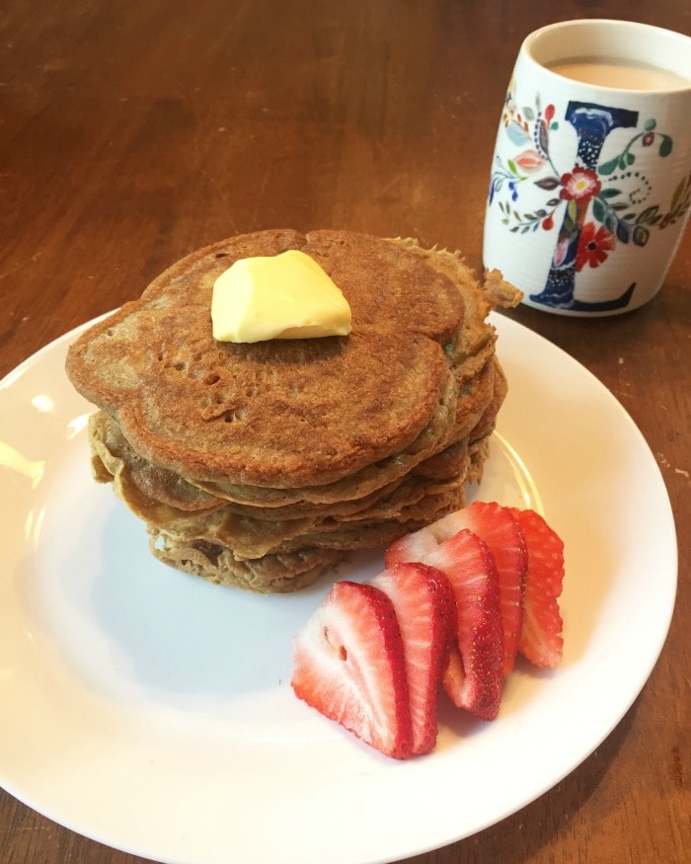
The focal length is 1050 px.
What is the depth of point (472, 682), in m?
0.262
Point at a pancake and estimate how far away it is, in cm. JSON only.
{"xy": [295, 412], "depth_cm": 27.5}
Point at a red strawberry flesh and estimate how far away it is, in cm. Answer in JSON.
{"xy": [472, 613], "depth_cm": 26.7}
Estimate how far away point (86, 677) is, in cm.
27.7
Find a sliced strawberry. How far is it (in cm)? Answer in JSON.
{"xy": [422, 639], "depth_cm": 26.2}
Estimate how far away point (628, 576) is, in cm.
29.0
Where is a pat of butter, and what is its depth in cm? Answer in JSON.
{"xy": [277, 300], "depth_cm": 27.9}
